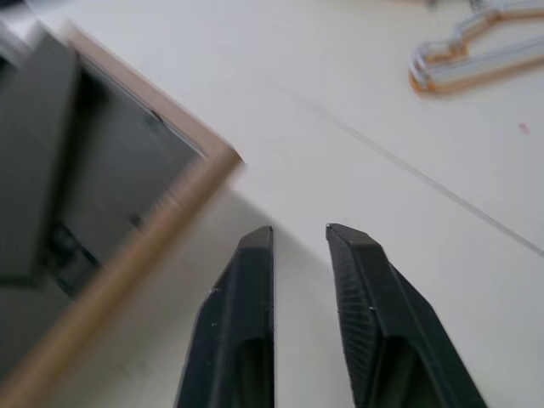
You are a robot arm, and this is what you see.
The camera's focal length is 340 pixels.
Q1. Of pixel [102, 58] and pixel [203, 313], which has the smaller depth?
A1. I'd say pixel [203, 313].

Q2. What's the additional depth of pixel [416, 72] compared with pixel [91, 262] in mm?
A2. Roughly 142 millimeters.

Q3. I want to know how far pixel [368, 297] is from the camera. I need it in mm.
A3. Around 65 millimeters.

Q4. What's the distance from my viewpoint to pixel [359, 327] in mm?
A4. Somewhere near 67 millimeters.

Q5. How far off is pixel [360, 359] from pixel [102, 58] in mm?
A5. It's about 190 millimeters.

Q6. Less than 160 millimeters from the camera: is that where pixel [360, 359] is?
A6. Yes.

